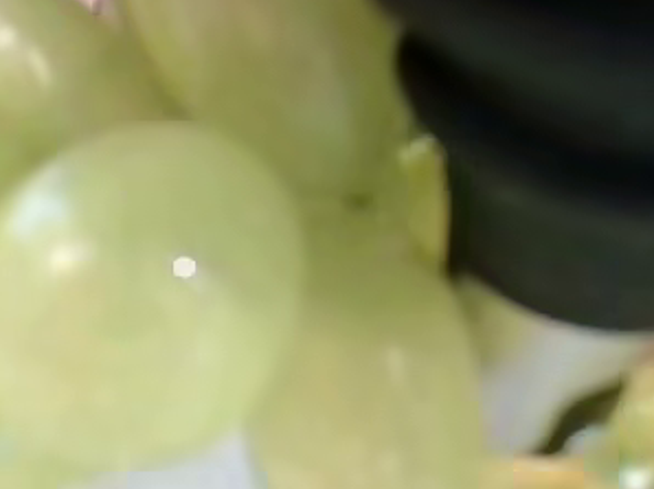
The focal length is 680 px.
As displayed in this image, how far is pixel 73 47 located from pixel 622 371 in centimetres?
6.4

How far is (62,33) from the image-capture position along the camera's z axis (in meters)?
0.070

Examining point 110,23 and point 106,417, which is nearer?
point 106,417

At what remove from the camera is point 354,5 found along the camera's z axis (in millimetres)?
65

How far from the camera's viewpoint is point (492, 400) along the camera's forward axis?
74 millimetres

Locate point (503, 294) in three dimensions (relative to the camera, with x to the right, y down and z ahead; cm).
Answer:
(1.6, 0.5, 6.7)

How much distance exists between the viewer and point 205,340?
54 millimetres

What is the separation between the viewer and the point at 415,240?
7.1 cm

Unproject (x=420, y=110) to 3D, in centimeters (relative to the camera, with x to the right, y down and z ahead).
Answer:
(0.8, -1.2, 6.4)

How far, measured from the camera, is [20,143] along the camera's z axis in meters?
0.067

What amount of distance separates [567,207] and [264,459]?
0.118 feet

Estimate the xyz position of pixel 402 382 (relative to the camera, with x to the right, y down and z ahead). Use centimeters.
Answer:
(0.7, 1.3, 6.4)

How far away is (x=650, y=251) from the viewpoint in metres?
0.057

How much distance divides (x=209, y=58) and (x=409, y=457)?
0.042 m

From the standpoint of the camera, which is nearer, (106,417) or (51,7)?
(106,417)

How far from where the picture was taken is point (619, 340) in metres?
0.068

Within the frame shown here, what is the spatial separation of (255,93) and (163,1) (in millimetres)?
13

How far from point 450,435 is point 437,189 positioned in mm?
31

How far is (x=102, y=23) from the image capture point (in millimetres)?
73
